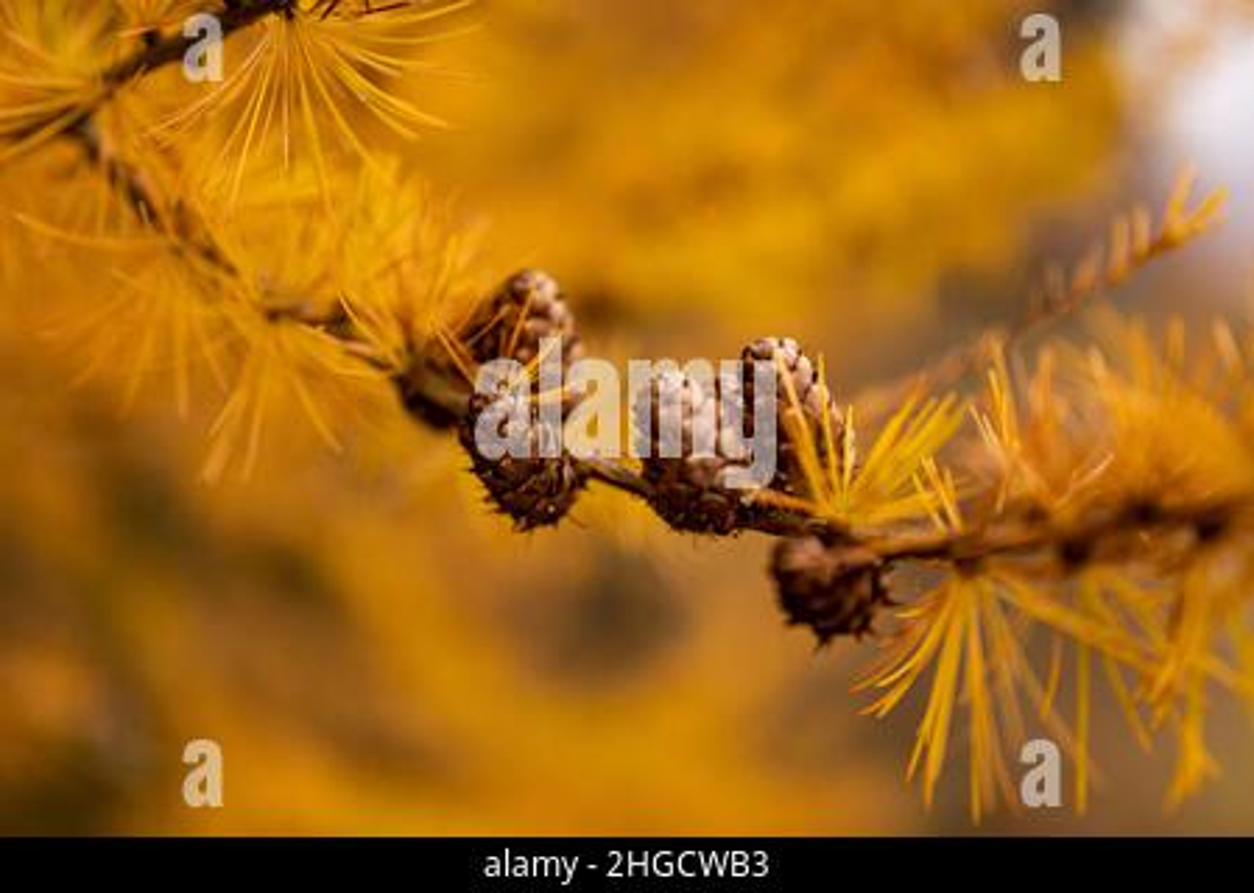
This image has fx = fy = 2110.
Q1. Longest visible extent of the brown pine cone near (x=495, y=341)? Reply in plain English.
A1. Based on the photo, the length of the brown pine cone near (x=495, y=341) is estimated at 2.5 centimetres.

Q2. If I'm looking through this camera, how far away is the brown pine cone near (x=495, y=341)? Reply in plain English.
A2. From where the picture was taken, the brown pine cone near (x=495, y=341) is about 28.0 centimetres away.

